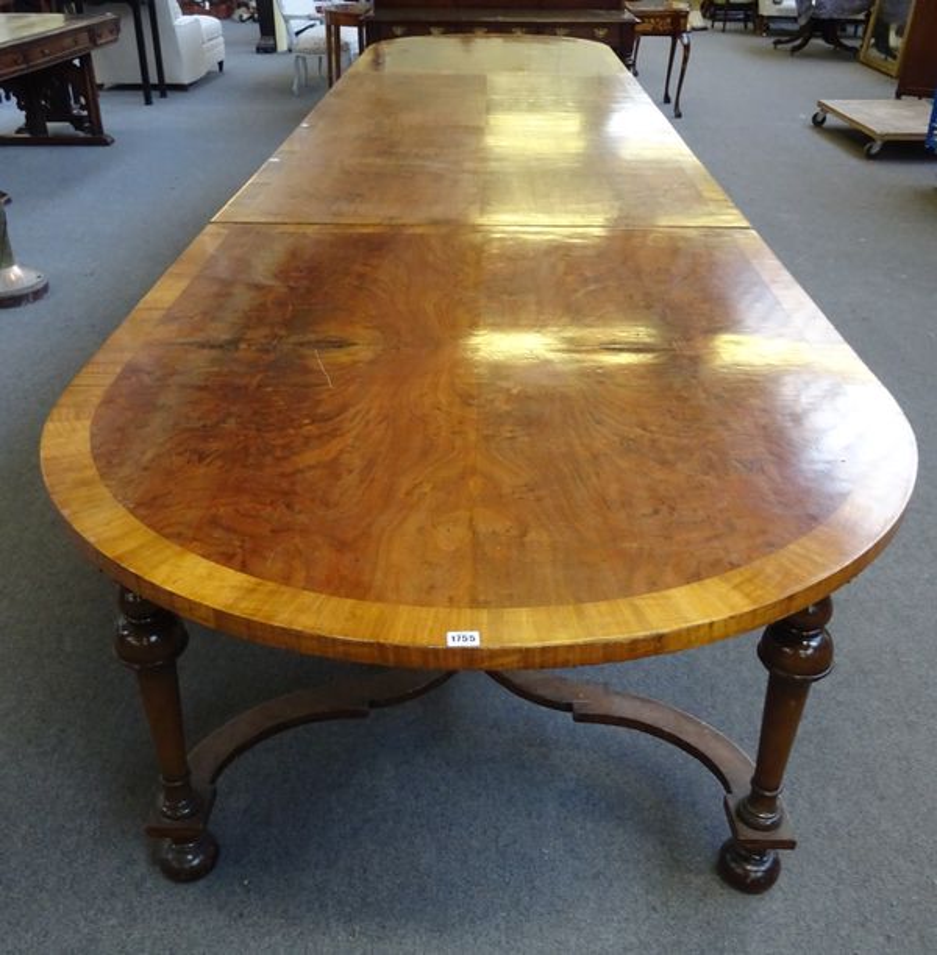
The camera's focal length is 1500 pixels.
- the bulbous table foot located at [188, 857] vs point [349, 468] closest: point [349, 468]
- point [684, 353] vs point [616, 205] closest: point [684, 353]
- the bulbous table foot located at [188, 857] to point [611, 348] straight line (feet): 3.4
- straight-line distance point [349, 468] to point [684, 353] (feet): 2.0
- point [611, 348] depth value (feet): 7.7
